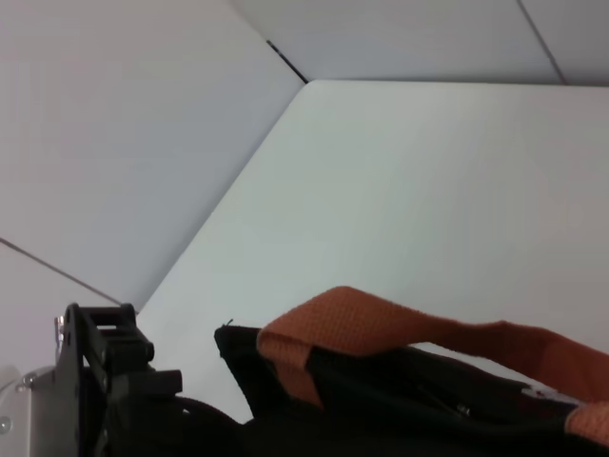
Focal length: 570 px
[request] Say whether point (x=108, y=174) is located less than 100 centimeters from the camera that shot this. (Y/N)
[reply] Y.
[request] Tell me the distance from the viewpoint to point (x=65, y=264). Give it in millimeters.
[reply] 710 millimeters.
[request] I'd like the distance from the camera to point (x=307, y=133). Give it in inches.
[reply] 29.1 inches.
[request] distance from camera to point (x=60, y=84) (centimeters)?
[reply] 65.7 centimeters.
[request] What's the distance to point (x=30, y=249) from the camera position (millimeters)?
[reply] 683 millimeters.
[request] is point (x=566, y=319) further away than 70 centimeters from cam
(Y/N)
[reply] N.
